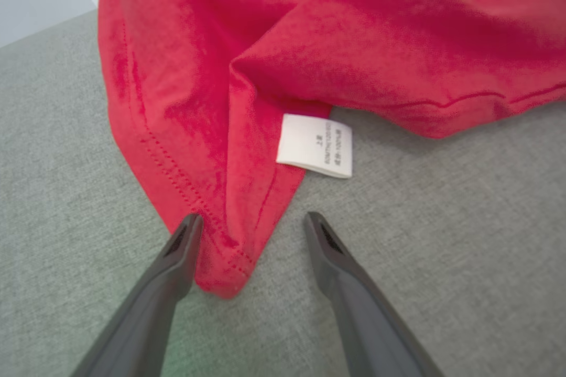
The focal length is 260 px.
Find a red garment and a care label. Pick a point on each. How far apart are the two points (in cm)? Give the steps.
Red garment: at (446, 64), depth: about 8.9 cm
Care label: at (316, 137), depth: about 10.5 cm
Difference across the image: about 5.0 cm
Depth difference = 10.5 - 8.9 = 1.6 cm
Total distance = sqrt(difference across the image^2 + depth difference^2) = sqrt(5.0^2 + 1.6^2) = 5.2 cm
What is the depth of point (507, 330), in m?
0.079
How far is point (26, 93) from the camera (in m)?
0.162
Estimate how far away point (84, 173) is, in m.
0.118
